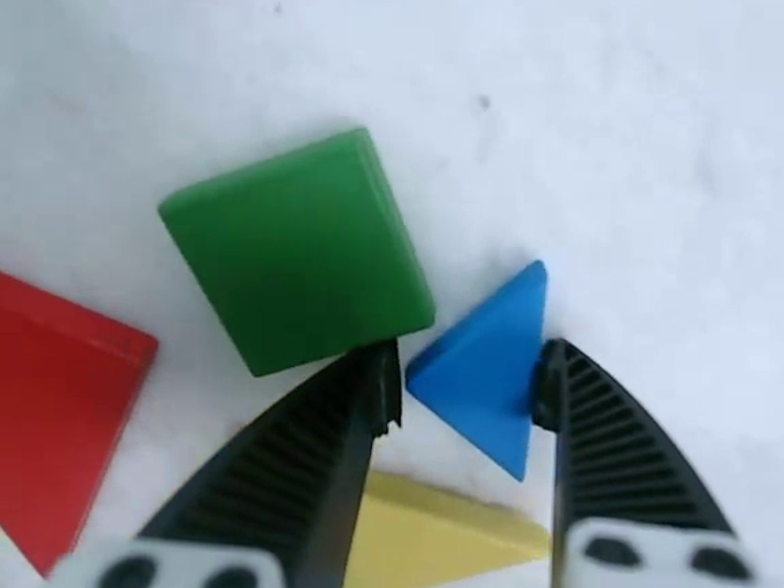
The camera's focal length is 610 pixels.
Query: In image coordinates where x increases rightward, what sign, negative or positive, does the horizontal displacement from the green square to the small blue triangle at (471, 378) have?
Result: Positive.
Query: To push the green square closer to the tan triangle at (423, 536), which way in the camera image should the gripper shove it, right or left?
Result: Right.
